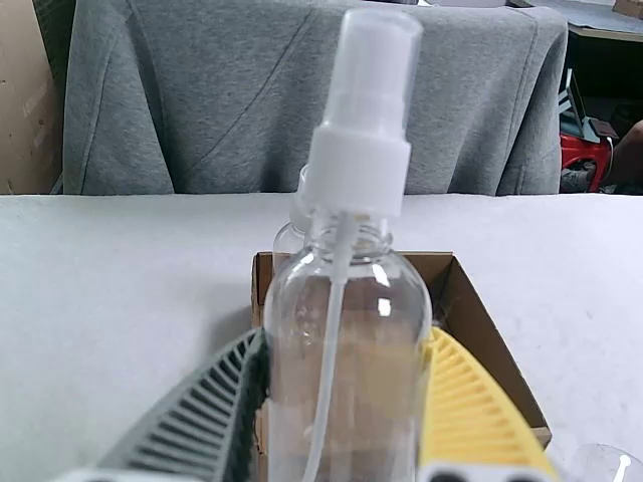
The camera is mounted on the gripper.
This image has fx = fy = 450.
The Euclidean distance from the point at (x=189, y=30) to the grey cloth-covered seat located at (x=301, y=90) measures 11.3 cm.
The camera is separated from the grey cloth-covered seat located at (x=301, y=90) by 44.8 cm.
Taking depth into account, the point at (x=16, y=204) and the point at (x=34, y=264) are 10.2 cm apart.
